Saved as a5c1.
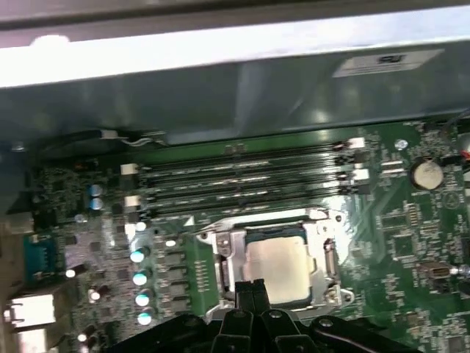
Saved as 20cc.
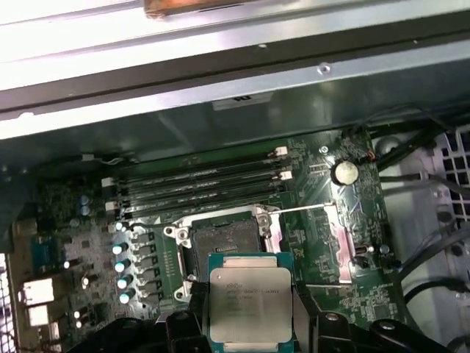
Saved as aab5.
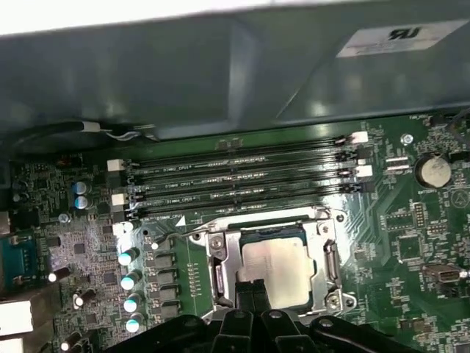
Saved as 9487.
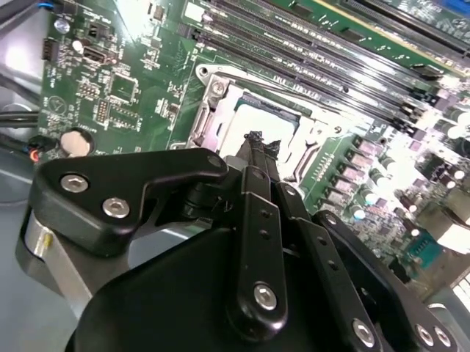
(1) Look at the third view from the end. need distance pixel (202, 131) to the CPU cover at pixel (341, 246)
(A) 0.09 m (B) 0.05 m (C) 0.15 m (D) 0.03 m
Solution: (C) 0.15 m
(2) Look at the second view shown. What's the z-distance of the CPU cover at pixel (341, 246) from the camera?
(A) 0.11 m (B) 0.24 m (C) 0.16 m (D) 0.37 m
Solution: (B) 0.24 m
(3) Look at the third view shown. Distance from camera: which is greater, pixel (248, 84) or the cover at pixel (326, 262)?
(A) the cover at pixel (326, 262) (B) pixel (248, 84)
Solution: (A) the cover at pixel (326, 262)
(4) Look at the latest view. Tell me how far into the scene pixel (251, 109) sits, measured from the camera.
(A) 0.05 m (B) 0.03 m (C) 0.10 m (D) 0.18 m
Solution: (D) 0.18 m
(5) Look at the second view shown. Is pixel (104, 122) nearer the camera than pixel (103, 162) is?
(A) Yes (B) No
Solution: (A) Yes
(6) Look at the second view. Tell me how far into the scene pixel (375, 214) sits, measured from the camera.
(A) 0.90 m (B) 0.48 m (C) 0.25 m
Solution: (C) 0.25 m
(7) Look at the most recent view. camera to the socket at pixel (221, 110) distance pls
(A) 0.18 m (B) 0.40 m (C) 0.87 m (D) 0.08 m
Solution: (A) 0.18 m
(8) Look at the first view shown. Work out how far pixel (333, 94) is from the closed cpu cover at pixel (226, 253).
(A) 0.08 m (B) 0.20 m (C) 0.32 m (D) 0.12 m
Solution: (D) 0.12 m
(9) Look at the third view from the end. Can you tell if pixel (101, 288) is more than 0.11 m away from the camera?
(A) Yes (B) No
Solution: (A) Yes
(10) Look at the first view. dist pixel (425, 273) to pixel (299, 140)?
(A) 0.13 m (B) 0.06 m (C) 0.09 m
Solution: (A) 0.13 m
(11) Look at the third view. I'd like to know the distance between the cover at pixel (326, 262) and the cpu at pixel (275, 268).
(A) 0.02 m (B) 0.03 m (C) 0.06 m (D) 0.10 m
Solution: (B) 0.03 m
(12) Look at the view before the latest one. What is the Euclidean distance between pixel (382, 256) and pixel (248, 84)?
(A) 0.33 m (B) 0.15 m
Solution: (B) 0.15 m
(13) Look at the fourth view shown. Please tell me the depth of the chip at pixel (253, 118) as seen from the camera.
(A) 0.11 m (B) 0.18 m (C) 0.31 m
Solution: (B) 0.18 m
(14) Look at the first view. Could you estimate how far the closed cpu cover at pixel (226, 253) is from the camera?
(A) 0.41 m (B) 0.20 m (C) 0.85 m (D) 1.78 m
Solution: (B) 0.20 m
